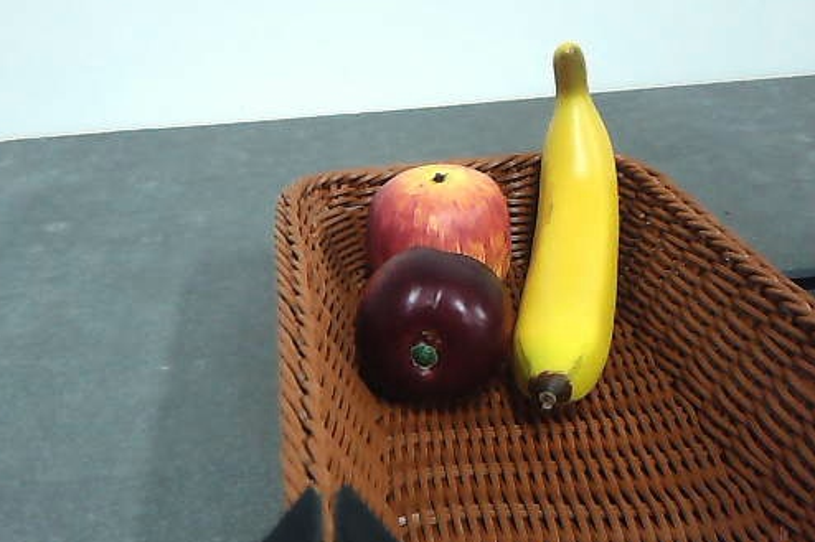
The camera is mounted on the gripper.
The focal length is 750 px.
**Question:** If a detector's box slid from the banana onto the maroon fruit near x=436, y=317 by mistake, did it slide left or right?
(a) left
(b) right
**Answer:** (a) left

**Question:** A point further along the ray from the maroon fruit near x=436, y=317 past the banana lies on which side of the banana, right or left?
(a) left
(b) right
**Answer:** (b) right

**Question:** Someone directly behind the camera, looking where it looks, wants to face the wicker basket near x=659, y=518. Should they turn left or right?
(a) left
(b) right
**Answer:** (b) right

